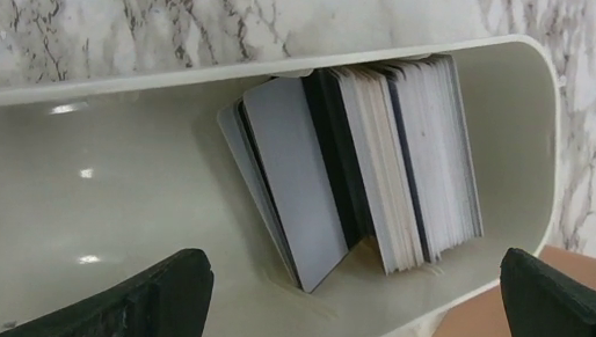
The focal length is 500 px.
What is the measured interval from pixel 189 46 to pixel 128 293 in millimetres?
124

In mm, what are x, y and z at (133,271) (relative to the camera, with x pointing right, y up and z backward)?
(-64, -41, -210)

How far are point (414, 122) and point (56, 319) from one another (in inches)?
5.79

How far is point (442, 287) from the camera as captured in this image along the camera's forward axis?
0.641 feet

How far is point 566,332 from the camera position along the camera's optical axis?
89 millimetres

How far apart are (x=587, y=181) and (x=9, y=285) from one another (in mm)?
378

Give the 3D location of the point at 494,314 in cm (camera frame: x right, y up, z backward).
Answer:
(11.8, -8.8, -28.5)

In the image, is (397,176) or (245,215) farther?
(245,215)

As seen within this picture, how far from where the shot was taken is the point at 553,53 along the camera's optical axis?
32.6 cm

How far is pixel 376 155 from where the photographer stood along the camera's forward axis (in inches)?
7.81

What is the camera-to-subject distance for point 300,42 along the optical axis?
0.762 feet

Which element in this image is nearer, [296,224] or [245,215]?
[296,224]

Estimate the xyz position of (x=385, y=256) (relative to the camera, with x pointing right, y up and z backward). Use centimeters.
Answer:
(3.7, -3.7, -20.6)

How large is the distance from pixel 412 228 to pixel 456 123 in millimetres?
50

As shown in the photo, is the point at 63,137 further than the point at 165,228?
No

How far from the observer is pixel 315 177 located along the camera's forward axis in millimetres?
210

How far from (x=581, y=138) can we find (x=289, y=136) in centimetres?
27.0

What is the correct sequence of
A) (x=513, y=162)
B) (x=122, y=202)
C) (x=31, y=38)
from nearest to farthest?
1. (x=31, y=38)
2. (x=122, y=202)
3. (x=513, y=162)

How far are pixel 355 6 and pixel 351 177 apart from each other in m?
0.09

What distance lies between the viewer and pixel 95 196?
20.0cm

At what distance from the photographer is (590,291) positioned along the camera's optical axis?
9.6cm

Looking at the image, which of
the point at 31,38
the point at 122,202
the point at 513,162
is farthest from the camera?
the point at 513,162

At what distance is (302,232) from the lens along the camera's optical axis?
0.688ft
